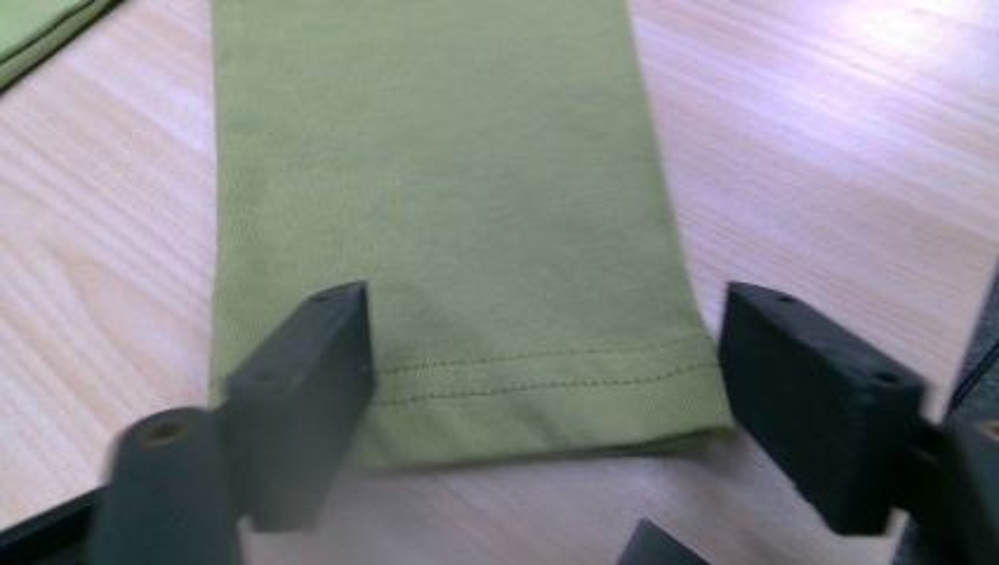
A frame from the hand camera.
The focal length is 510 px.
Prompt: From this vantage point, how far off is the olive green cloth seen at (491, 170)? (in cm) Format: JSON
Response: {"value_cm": 12.7}

